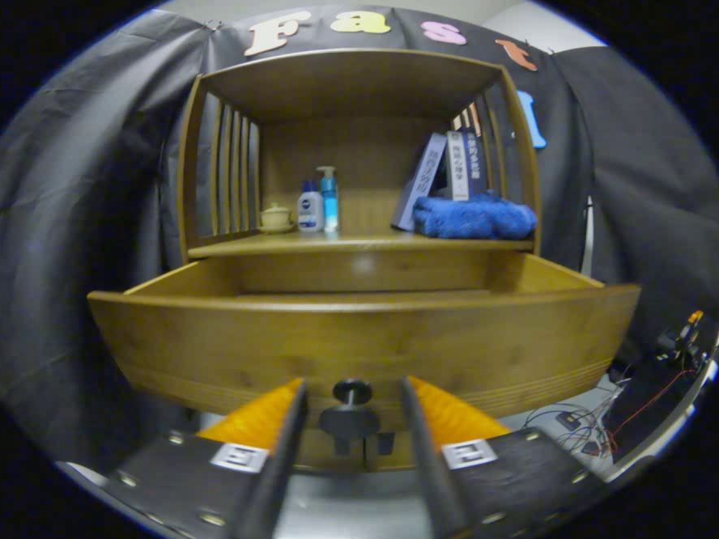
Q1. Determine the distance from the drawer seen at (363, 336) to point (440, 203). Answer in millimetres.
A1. It comes to 292 millimetres.

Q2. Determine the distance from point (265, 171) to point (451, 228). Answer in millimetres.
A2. It comes to 542 millimetres.

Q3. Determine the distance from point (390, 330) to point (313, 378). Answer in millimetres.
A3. It comes to 55 millimetres.

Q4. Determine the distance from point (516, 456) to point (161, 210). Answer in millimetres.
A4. It comes to 909 millimetres.

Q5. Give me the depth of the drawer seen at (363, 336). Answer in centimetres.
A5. I'd estimate 12.9 centimetres.

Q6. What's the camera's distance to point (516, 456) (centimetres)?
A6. Approximately 4.9 centimetres.

